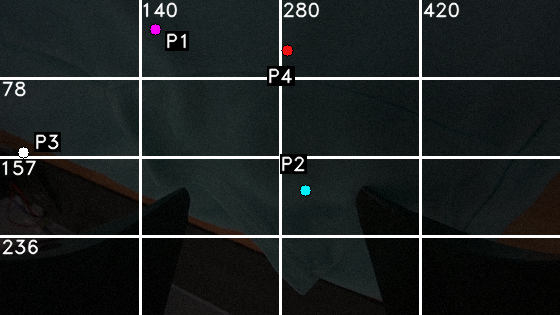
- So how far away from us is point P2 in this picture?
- 15.6 centimetres
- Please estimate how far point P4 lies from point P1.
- 7.5 centimetres
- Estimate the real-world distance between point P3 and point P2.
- 34.4 centimetres
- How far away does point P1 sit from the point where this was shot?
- 14.7 centimetres
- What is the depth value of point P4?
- 12.5 centimetres
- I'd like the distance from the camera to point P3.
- 31.7 centimetres
